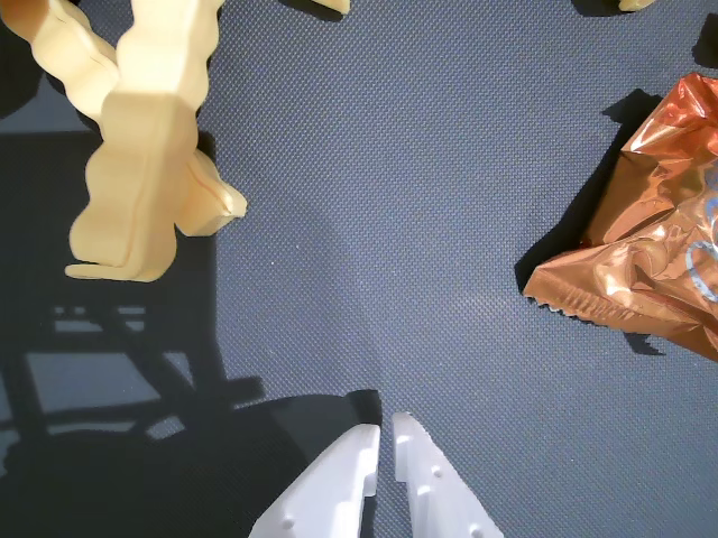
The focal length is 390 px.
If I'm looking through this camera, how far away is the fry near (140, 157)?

Approx. 75 mm

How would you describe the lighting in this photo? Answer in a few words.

Bright with hard, dark shadows

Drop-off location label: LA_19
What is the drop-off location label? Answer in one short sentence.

The drop-off location label is LA_19.

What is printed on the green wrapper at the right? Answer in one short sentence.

The wrapper at the right is not green; it is a shiny copper-orange with some pale bluish print.

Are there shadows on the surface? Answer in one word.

Yes

